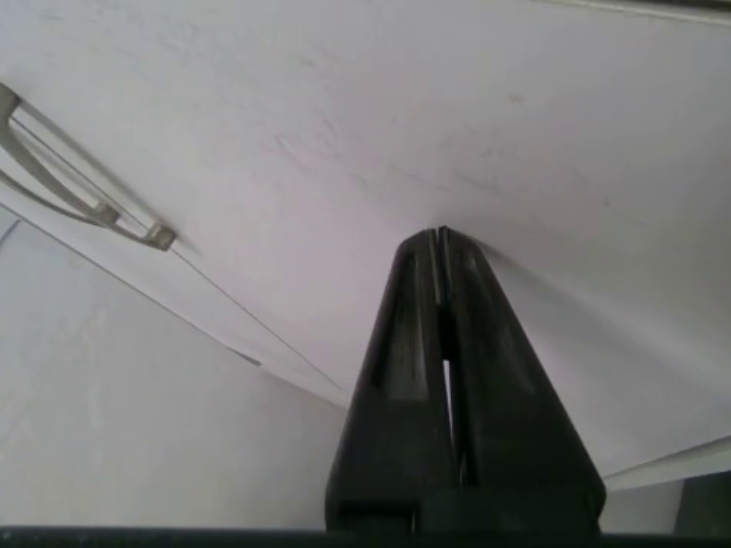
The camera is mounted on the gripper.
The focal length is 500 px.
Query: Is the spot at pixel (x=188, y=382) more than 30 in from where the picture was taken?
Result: yep
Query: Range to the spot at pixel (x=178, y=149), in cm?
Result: 18.1 cm from the camera.
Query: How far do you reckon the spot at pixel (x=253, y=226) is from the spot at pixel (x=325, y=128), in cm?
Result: Approximately 9.8 cm.
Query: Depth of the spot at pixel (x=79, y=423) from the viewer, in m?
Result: Close to 1.082 m.
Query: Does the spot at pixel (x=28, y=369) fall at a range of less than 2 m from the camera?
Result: yep
